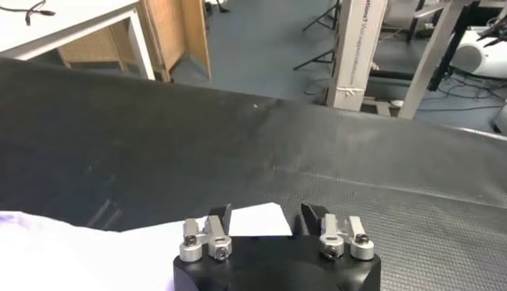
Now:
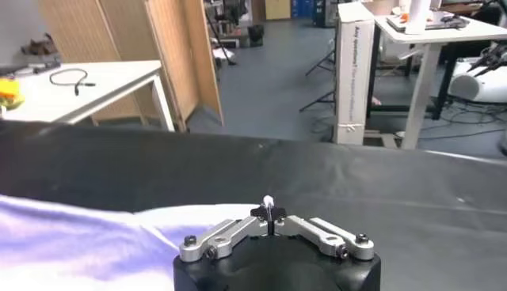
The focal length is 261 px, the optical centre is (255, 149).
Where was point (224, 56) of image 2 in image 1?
[215, 1]
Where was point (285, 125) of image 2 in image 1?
[277, 84]
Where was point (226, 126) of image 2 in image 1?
[213, 80]
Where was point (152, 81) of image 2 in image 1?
[128, 18]
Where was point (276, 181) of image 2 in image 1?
[274, 152]
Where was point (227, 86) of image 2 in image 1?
[217, 36]
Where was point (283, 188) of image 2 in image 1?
[281, 161]
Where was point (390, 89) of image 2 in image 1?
[390, 54]
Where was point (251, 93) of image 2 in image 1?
[243, 46]
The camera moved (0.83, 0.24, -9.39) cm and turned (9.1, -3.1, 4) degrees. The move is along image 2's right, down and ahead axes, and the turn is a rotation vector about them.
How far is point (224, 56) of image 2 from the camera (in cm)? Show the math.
Match in image 1: (215, 1)
Lens distortion: small
Without the rotation = (215, 1) rotated by (-9.1, 3.1, -4) degrees = (224, 55)
Shift in y = 55 - 56 = -1 px, too small to triangulate
Depth: about 413.4 cm
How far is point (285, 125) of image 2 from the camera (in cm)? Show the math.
Match in image 1: (277, 84)
Lens distortion: small
Without the rotation = (277, 84) rotated by (-9.1, 3.1, -4) degrees = (287, 125)
Shift in x = 287 - 285 = 2 px, too small to triangulate
Depth: about 224.0 cm
